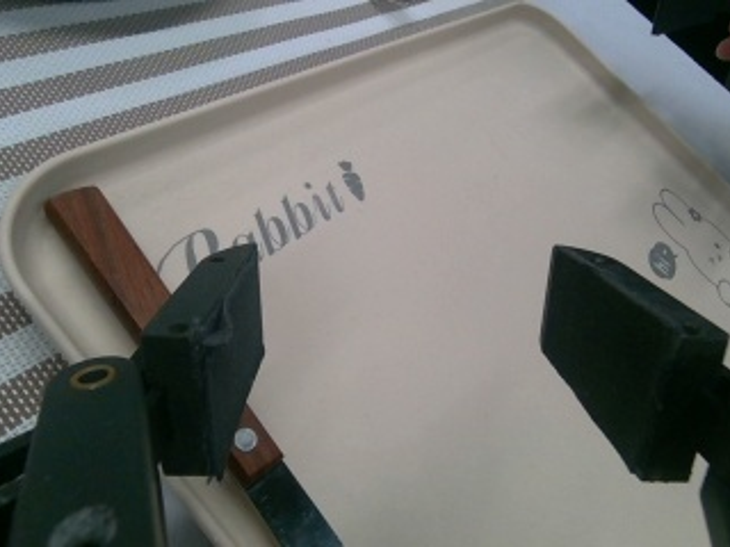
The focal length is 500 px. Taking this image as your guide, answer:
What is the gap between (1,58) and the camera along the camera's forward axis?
6.64 inches

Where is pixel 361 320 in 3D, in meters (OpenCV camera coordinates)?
(-0.001, 0.017, 0.177)

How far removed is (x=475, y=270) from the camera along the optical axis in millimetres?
215

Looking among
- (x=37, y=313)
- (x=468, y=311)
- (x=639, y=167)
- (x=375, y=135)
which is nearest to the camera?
(x=37, y=313)

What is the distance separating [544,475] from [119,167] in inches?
7.13

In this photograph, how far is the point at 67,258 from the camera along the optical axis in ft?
0.465

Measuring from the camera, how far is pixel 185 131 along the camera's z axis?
0.175m

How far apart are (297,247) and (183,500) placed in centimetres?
9.1

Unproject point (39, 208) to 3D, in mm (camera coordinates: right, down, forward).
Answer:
(-95, -19, 141)

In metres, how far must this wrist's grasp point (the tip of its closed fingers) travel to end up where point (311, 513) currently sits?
0.069

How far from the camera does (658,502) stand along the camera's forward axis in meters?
0.194

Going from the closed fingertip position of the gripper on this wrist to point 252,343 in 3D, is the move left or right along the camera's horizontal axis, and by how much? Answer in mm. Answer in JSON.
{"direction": "left", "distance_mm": 28}

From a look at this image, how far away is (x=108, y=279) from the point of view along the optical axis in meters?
0.135

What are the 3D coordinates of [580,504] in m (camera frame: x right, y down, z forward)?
(0.077, 0.083, 0.178)

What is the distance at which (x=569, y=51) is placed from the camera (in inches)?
14.13

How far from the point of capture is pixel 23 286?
0.123 m

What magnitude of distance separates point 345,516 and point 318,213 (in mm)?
107

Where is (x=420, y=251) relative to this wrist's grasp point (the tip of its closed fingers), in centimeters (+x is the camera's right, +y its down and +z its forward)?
(1.6, -1.1, 9.4)

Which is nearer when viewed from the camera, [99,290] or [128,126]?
[99,290]

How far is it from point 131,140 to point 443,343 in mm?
130

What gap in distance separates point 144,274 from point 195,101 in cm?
9.0

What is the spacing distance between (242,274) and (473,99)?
0.759ft

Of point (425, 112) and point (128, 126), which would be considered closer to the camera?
point (128, 126)

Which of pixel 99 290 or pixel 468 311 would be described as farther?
pixel 468 311

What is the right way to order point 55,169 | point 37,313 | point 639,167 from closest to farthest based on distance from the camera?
point 37,313 < point 55,169 < point 639,167

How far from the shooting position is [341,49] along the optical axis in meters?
0.256

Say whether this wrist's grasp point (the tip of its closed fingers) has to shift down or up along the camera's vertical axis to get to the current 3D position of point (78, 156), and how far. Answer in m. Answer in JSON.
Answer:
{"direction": "up", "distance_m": 0.037}
